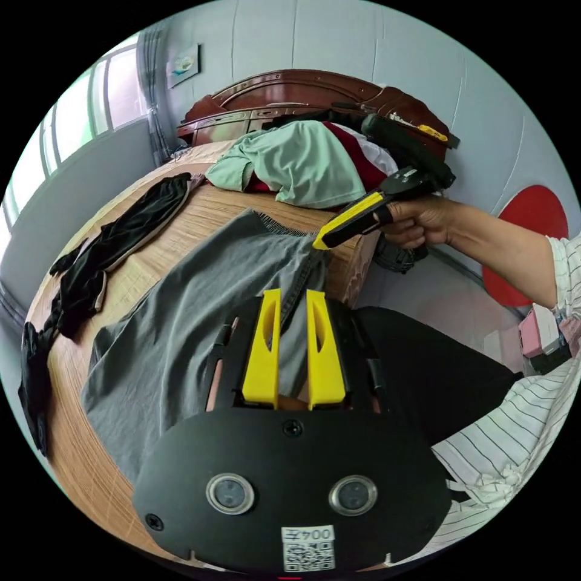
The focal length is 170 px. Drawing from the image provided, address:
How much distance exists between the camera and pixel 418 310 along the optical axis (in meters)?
1.10

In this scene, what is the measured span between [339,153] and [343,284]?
0.46 meters

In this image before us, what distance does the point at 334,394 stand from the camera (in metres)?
0.06

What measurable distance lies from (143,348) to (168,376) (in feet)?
0.31

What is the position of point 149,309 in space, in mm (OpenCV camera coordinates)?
(-293, 27, 278)

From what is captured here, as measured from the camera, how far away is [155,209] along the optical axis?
1.696ft

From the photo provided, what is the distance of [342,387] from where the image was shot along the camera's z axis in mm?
64

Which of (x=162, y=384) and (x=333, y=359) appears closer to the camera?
(x=333, y=359)

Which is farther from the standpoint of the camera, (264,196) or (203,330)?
(264,196)

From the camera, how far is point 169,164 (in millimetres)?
1102

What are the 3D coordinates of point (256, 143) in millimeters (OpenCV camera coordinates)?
(-132, -579, 487)

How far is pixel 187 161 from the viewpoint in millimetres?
1074

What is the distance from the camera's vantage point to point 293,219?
493mm

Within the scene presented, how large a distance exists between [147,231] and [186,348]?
0.50 meters

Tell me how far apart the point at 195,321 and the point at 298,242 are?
0.844 feet

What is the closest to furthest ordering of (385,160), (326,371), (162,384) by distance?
(326,371)
(162,384)
(385,160)

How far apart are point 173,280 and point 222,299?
0.12 metres

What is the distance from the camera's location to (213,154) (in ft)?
3.48

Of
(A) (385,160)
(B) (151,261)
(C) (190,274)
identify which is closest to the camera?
(C) (190,274)

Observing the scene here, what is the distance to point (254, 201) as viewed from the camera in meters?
0.56

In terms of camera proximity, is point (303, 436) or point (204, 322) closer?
point (303, 436)

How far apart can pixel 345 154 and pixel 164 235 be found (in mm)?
676

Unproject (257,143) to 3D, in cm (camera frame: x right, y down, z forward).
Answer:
(-12.9, -57.4, 48.4)
